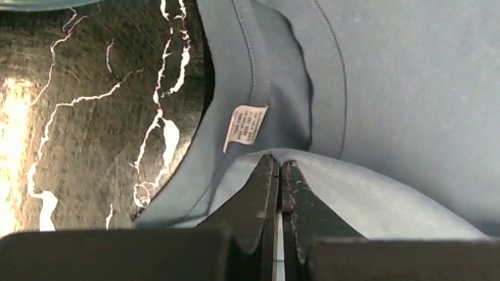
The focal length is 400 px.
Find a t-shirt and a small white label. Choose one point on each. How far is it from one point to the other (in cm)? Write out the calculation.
T-shirt: pixel (413, 18), depth ≈ 27.6 cm
Small white label: pixel (247, 118), depth ≈ 24.1 cm
Offset in the image plane ≈ 13.1 cm
Depth offset = 27.6 - 24.1 = 3.5 cm
Distance = √(offset in the image plane² + depth offset²) = √(13.1² + 3.5²) = 13.6 cm
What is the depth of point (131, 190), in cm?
22.6
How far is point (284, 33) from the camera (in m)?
0.243
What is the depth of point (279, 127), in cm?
25.0
